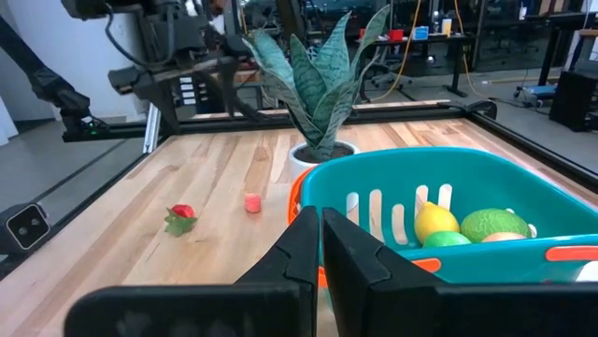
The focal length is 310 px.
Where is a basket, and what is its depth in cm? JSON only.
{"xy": [491, 183], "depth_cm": 29.2}
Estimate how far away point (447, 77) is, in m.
3.695
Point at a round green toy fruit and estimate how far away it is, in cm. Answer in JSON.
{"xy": [489, 221], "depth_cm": 27.6}
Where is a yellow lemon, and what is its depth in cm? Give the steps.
Position in the image: (434, 219)
Edge pixels: (415, 226), (451, 213)
Apparent size = sqrt((451 - 415)^2 + (226 - 213)^2) = 38 px
Actual size ≈ 3.7 cm
Distance from the camera = focal length * actual size / apparent size = 310 * 3.7 / 38 = 30.2 cm
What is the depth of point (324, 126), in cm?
38.4
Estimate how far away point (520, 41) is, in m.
3.535
